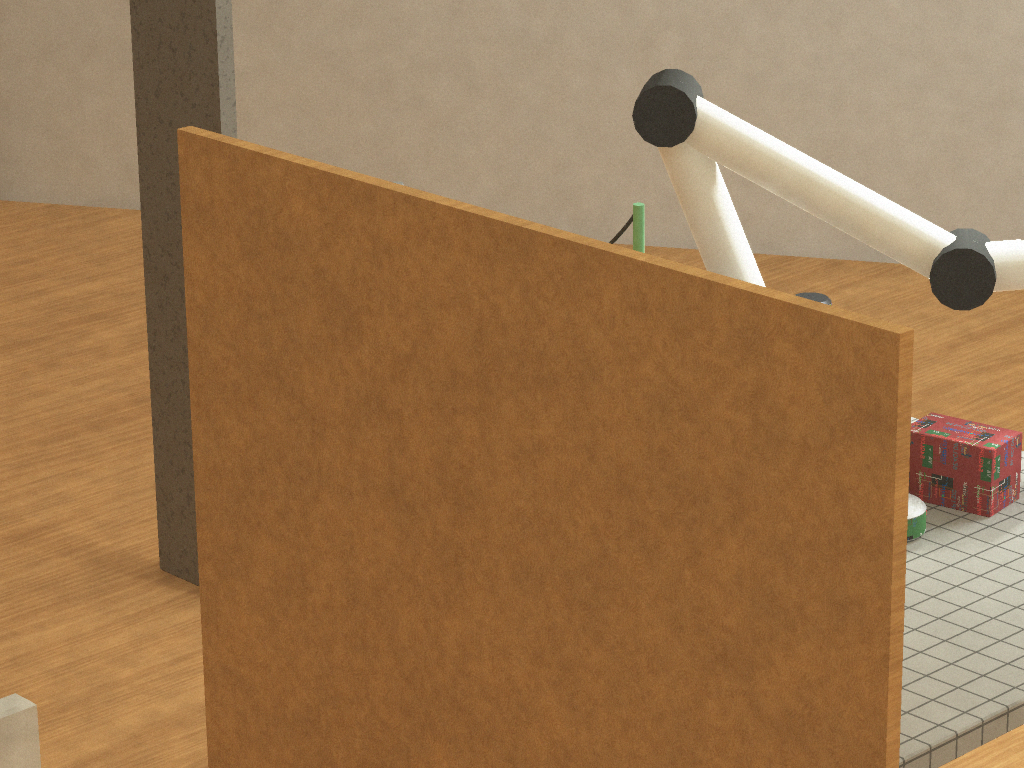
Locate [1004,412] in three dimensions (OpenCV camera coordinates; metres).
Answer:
(0.904, 0.052, 5.607)

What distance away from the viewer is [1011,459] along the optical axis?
3.51 metres

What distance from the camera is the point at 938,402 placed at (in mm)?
5662

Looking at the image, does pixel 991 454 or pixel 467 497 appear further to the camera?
pixel 991 454

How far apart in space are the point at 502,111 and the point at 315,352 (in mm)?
3305

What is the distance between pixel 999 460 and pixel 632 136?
123.93 inches

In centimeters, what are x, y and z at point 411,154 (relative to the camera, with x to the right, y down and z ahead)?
(-22.1, -50.4, 670.8)

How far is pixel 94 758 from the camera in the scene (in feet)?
14.13

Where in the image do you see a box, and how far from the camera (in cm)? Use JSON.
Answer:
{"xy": [964, 464], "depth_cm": 349.1}

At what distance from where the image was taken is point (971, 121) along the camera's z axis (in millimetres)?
6341

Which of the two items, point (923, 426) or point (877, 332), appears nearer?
point (877, 332)

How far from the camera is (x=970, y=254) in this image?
11.685 ft

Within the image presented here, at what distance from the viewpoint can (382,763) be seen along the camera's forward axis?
3458mm

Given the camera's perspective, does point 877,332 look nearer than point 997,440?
Yes

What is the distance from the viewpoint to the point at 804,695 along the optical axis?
115.62 inches

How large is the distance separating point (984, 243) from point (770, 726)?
0.85 metres

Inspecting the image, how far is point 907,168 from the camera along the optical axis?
6411 millimetres

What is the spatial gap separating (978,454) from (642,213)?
531mm
